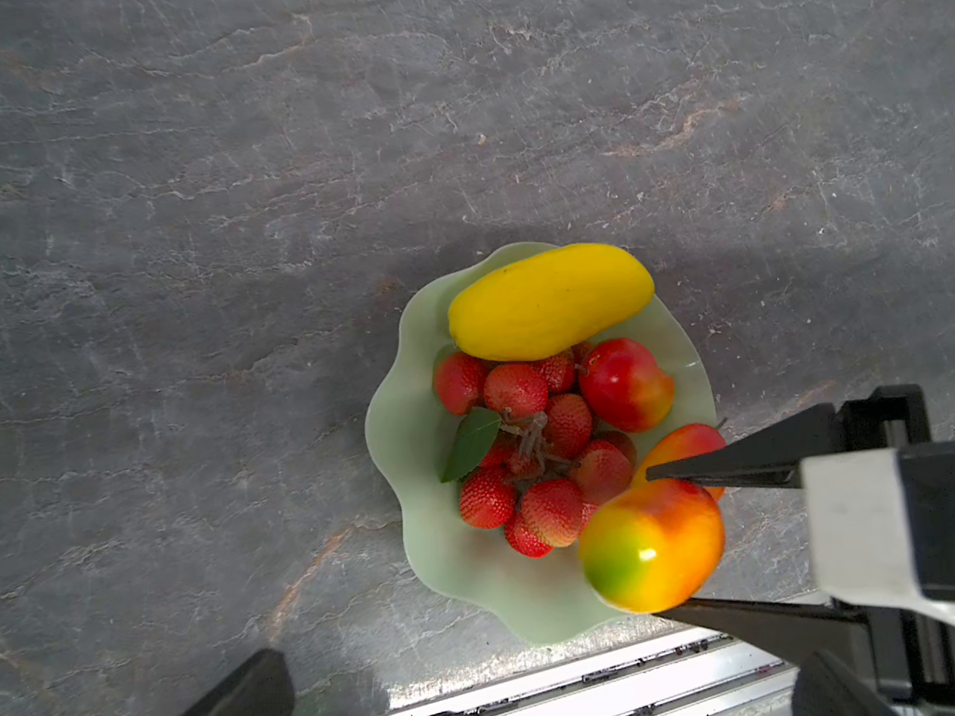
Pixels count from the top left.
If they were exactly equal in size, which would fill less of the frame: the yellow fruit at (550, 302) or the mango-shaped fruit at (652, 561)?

The yellow fruit

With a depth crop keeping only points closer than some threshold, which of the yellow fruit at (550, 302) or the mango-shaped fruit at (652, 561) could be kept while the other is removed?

The mango-shaped fruit

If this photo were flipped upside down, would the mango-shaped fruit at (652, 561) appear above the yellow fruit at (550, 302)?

Yes

